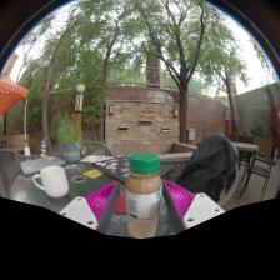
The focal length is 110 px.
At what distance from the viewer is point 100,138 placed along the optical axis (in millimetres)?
3226

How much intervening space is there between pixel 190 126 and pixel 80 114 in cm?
378.7

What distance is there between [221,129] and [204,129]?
4.301ft

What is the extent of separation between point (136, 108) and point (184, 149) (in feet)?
6.500

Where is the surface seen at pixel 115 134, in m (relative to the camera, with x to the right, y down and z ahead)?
(-0.780, -0.160, 3.447)

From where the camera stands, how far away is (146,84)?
353.6 cm

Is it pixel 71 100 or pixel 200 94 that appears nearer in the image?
pixel 71 100

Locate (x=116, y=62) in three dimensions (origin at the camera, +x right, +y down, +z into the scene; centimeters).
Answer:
(-84.8, -283.8, 319.9)

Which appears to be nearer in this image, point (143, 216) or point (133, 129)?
point (143, 216)

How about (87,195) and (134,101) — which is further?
(134,101)

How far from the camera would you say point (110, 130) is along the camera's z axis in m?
3.404

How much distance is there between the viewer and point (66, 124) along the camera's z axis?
58.9 centimetres

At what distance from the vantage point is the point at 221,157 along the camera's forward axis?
0.387 meters

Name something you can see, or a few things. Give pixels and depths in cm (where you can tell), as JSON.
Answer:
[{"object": "brick structure", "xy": [140, 122], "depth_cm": 353.4}, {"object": "dark metal patio table", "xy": [31, 190]}]

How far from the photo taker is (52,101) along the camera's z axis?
2.673 metres

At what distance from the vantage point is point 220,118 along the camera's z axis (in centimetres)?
419.1

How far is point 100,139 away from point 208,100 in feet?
15.290

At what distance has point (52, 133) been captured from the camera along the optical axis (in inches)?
111.69
